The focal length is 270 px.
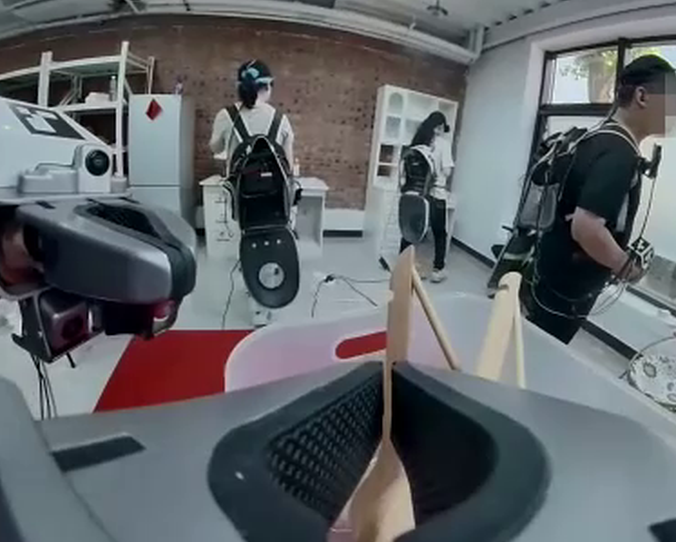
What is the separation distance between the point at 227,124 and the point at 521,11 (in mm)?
3235

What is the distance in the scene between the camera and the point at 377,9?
2.48 metres

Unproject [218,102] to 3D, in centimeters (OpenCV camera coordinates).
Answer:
(-147.7, -190.2, 281.7)

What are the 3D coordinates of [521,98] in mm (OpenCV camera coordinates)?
(1987, -1887, 2245)

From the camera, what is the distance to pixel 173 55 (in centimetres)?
245.1

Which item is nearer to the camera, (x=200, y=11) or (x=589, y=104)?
(x=589, y=104)

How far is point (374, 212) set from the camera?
132.82 inches

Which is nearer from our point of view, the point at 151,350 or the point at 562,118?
the point at 151,350

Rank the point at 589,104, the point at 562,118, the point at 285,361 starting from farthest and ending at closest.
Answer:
the point at 562,118, the point at 589,104, the point at 285,361

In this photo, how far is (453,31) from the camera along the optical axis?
2654 mm

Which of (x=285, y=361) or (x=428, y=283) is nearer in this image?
(x=285, y=361)

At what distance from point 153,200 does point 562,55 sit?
4678 millimetres

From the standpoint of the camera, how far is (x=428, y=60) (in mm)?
2934

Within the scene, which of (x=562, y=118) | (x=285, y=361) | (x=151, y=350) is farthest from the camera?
(x=562, y=118)

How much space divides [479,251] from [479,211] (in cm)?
53.3

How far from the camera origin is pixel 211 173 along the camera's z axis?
3161mm

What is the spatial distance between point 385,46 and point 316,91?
1.10 m

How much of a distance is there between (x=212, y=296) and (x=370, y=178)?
92.09 inches

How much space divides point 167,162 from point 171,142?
0.20 metres

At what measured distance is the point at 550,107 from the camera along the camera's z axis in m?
2.14

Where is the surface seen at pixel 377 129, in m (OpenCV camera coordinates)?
(0.459, -1.764, 3.133)

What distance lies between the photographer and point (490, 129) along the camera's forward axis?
2.80 meters

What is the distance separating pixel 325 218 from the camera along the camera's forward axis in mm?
3735
